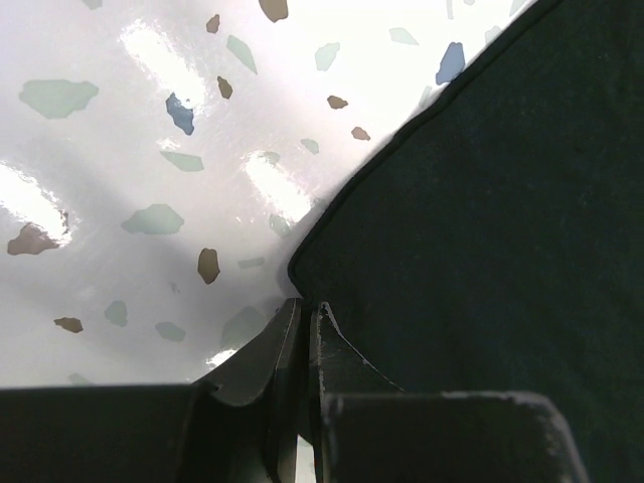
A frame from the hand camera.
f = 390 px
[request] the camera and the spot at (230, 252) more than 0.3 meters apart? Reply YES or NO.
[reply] NO.
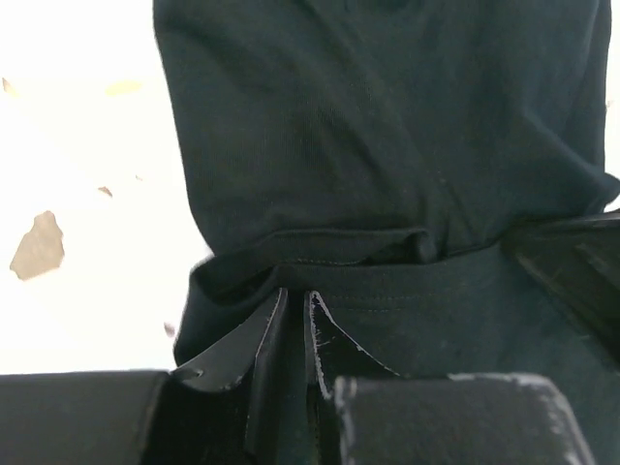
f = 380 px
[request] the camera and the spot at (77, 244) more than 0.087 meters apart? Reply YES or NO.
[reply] YES.
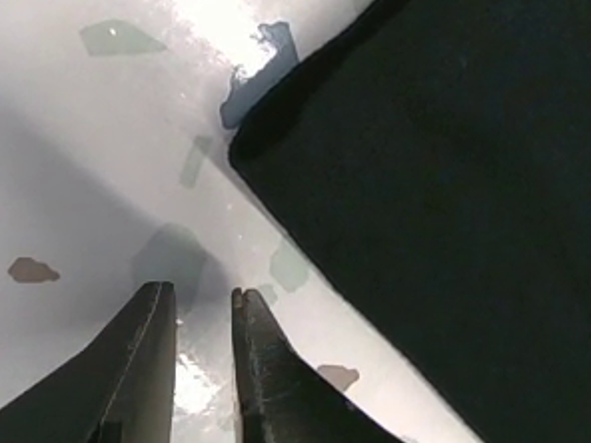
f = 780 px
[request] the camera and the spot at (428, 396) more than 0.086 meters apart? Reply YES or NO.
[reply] YES.
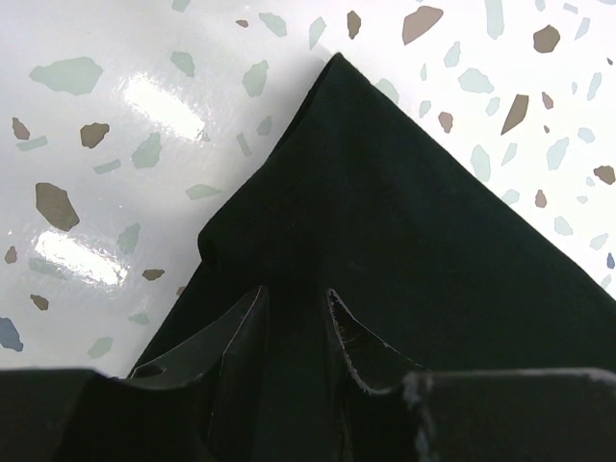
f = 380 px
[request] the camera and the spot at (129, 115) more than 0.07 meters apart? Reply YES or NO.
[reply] YES.
